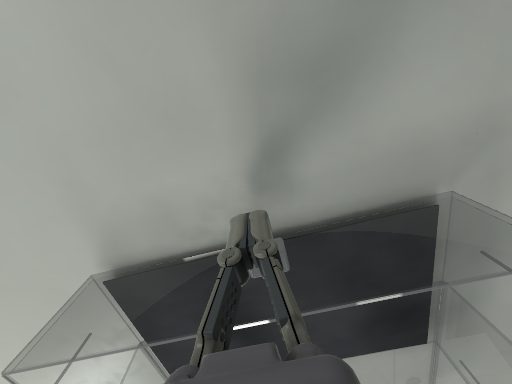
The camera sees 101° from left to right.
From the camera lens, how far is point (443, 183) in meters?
0.162

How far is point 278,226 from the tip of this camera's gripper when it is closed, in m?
0.052

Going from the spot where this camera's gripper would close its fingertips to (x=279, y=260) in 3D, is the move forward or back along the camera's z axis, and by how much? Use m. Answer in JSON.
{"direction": "back", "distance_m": 0.026}

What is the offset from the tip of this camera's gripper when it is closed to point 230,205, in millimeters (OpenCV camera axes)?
(-17, -16, 38)

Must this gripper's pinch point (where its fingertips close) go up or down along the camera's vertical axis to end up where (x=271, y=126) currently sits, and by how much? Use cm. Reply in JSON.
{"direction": "up", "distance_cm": 7.0}

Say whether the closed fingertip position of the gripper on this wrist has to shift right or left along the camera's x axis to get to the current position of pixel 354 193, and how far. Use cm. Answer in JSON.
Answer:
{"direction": "right", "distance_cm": 7.9}

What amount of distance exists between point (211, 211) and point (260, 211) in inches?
1.99

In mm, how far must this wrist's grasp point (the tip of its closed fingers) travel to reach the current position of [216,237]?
59

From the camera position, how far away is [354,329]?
21.1 cm

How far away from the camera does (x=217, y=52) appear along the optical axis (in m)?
0.126

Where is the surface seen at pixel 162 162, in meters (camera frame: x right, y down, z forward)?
(-0.066, -0.021, 0.151)

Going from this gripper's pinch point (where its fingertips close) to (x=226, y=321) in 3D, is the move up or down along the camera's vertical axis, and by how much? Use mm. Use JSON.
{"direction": "down", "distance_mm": 22}

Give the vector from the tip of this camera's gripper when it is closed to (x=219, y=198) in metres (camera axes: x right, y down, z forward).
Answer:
(-0.025, -0.021, 0.036)

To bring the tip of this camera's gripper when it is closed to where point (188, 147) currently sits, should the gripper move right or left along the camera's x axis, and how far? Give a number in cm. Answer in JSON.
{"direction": "left", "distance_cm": 4.4}

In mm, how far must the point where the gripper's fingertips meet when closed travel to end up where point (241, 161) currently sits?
55

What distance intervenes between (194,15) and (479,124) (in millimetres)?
196

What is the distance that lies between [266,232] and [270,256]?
0.060ft

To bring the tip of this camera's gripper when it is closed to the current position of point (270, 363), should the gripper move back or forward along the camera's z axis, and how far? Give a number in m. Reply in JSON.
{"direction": "back", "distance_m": 0.076}

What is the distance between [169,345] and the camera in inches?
8.41

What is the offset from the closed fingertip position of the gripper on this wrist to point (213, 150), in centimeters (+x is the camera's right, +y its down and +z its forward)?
(-2.7, -5.5, 2.1)
